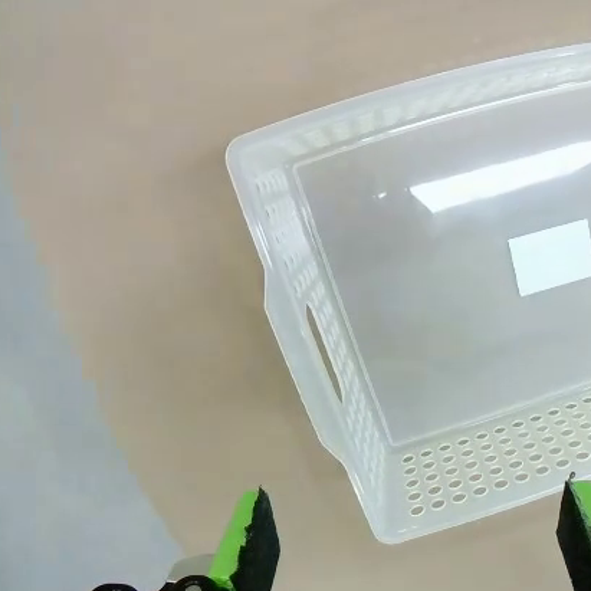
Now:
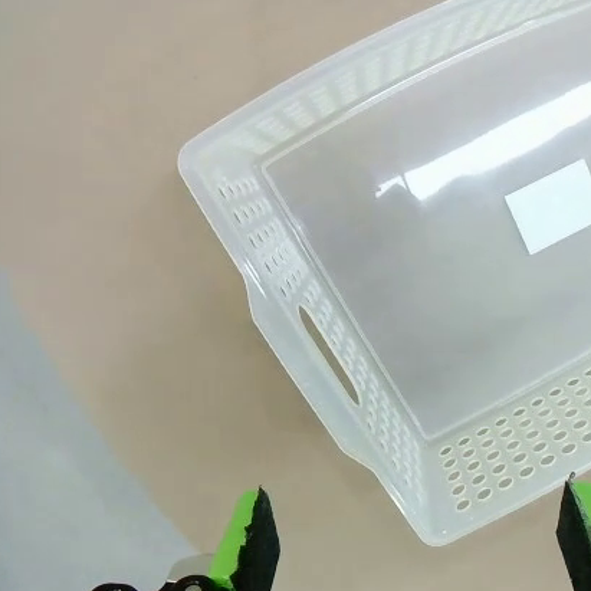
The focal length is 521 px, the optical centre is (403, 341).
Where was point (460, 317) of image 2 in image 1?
[446, 339]
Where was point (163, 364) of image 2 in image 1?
[161, 329]
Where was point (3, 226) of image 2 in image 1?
[32, 165]
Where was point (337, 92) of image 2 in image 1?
[381, 118]
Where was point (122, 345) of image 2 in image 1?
[126, 303]
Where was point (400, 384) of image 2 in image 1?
[378, 390]
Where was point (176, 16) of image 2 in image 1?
[242, 5]
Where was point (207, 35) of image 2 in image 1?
[268, 30]
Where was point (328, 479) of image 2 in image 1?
[294, 465]
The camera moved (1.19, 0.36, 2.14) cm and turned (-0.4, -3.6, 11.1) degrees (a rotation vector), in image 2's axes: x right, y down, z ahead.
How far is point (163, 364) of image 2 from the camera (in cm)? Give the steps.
In image 1: (161, 329)
Lens distortion: too large to triangulate
Estimated depth ≈ 28.1 cm
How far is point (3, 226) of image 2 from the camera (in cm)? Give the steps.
In image 1: (32, 165)
Lens distortion: too large to triangulate
Estimated depth ≈ 24.3 cm
